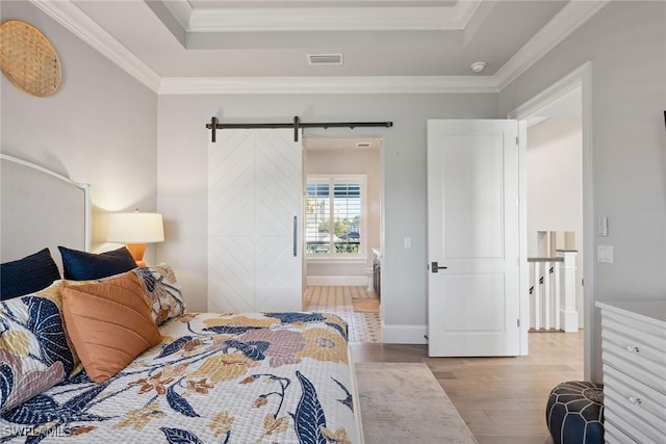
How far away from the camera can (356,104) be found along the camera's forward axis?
3566 mm

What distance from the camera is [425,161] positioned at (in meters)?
3.58

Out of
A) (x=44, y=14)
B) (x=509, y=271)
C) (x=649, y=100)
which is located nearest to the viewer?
(x=649, y=100)

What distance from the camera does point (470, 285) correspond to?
128 inches

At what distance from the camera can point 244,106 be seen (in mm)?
3580

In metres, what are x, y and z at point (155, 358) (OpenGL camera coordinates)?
(-0.78, -0.60, -1.46)

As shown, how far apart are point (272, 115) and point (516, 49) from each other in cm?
238

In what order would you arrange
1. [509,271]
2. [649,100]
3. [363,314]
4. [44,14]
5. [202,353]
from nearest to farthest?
[202,353]
[649,100]
[44,14]
[509,271]
[363,314]

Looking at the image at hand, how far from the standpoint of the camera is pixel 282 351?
1.52 meters

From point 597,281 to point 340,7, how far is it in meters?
2.77

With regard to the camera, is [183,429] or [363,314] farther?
[363,314]

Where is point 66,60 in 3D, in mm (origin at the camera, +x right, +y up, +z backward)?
(-1848, 1117, -2303)

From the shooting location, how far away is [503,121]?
3234 mm

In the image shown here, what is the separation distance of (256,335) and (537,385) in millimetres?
2360

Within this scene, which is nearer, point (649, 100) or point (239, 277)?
point (649, 100)

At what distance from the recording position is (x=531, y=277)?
13.4 ft

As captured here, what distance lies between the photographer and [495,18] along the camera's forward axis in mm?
2453

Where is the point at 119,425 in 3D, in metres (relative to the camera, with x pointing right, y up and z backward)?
(-0.62, -0.59, -0.96)

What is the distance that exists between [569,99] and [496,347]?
2.33 m

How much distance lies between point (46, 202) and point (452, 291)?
10.8 ft

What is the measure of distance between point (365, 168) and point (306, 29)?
4.31 meters

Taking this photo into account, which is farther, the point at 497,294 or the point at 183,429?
the point at 497,294

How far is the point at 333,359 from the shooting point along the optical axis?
1485 millimetres
